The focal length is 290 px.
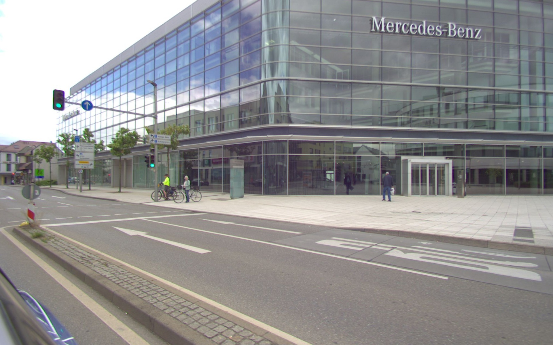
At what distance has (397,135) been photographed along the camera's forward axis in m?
22.3

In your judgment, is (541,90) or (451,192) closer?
(451,192)

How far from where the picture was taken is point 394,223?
959 cm

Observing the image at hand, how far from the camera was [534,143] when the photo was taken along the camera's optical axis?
23209mm

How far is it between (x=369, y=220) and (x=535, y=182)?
143 ft

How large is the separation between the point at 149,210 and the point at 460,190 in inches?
822

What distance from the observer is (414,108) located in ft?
179

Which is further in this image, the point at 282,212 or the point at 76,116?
the point at 76,116

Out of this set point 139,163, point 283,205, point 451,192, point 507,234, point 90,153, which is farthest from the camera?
point 139,163

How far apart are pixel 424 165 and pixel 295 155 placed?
11865 millimetres

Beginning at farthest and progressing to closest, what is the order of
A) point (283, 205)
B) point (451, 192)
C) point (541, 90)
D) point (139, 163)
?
point (139, 163) > point (541, 90) > point (451, 192) > point (283, 205)

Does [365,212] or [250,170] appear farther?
[250,170]

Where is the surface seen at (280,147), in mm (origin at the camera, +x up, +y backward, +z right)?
(1734, -21492, 614)

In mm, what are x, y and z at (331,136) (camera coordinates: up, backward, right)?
(2603, -21628, 4477)

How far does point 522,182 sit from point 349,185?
107ft

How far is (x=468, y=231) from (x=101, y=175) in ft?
156

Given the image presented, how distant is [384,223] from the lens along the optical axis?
9.85 m

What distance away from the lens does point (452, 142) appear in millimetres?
22789

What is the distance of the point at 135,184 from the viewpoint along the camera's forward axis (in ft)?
120

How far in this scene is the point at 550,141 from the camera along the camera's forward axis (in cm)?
2184

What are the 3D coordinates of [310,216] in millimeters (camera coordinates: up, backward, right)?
(-1842, -11968, 1585)

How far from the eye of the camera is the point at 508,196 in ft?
75.2

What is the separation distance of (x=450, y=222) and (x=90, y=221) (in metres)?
12.6
